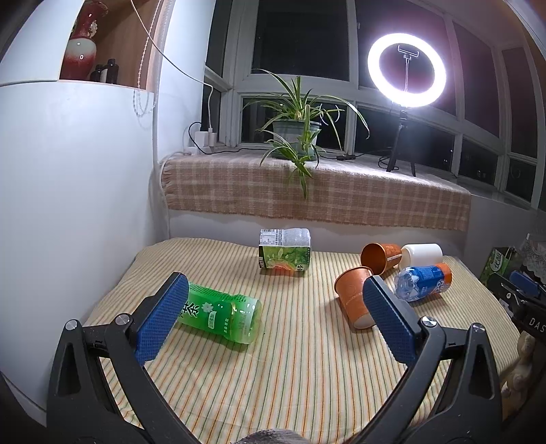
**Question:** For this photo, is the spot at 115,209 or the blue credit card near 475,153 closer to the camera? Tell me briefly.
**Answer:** I can't find the blue credit card in this picture.

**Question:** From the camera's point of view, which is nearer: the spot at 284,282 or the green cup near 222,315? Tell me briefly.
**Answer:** The green cup near 222,315.

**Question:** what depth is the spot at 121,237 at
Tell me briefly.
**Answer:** 398mm or so.

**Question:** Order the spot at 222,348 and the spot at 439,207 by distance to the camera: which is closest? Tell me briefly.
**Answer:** The spot at 222,348 is closest.

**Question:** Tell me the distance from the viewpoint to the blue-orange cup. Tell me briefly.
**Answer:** Its depth is about 293mm.

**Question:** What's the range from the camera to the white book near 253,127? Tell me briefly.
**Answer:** I don't see the white book anywhere in the frame.

